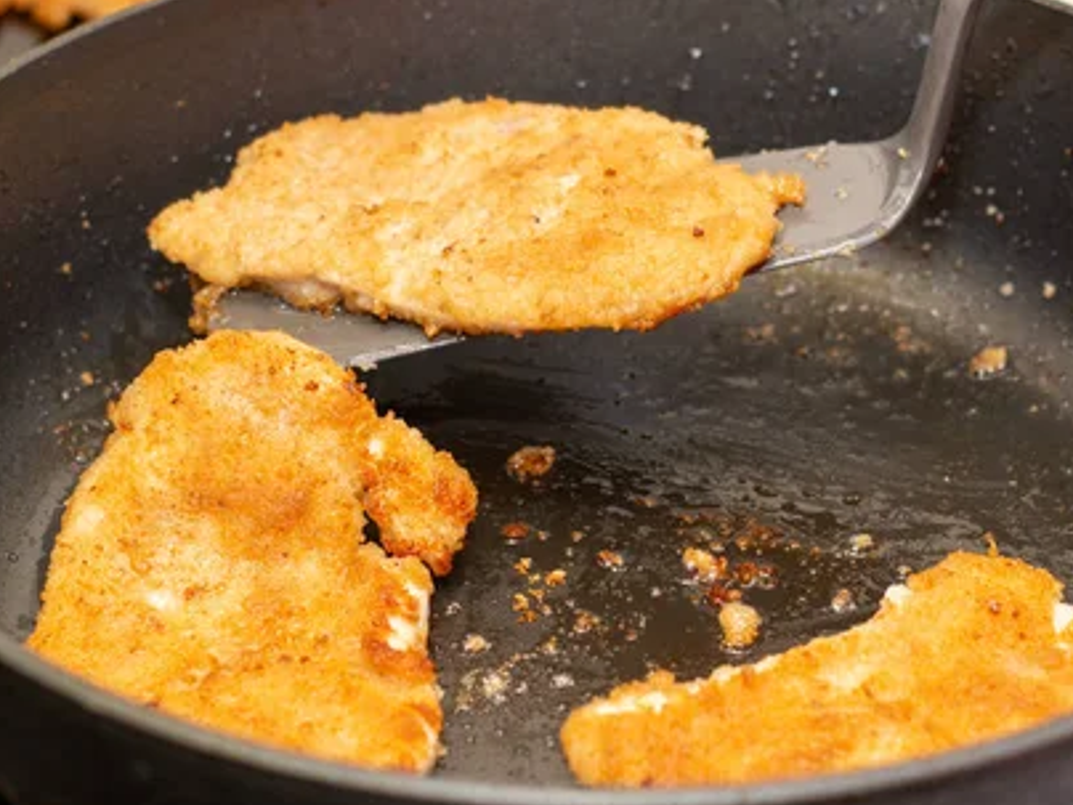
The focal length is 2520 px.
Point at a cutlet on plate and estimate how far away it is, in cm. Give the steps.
Position in the image: (484, 216)
Endpoints: (155, 221), (798, 200)
Span in pixels = sqrt((798 - 155)^2 + (221 - 200)^2) = 643 px
True span ≈ 13.0 cm
Distance from the camera = focal length * true span / span in pixels = 2520 * 13.0 / 643 = 50.9 cm
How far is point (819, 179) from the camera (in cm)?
51.9
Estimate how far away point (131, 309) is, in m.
0.551
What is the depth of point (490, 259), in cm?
49.8
